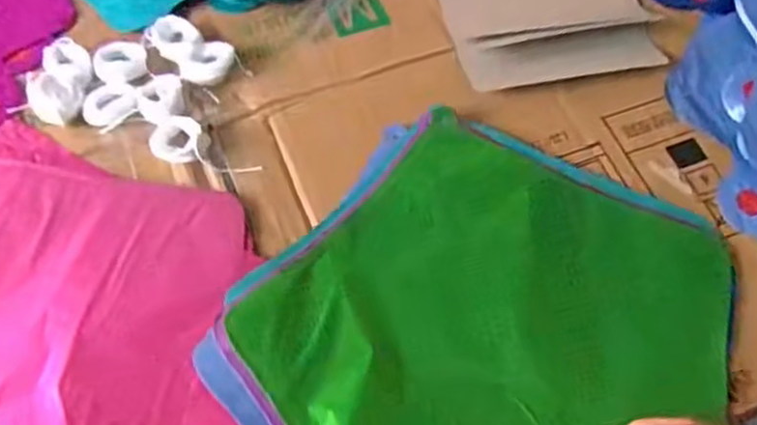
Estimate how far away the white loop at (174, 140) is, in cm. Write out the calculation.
Opposite edges: (148, 140), (206, 140)
Physical span ≈ 3.1 cm
Span in pixels = 206 - 148 = 58 px
Focal length ≈ 710 px
Distance = focal length * physical span / span in pixels = 710 * 3.1 / 58 = 37.9 cm
